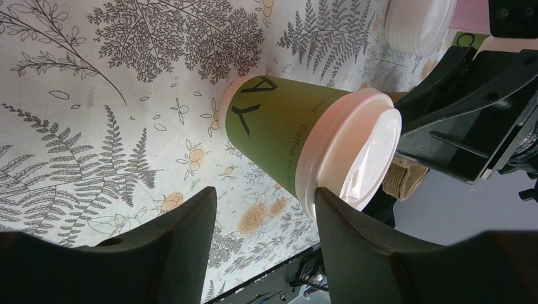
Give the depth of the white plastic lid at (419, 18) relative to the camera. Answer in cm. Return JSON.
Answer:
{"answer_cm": 30.4}
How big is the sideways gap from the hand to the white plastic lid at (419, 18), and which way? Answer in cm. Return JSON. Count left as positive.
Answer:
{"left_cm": -17.0}
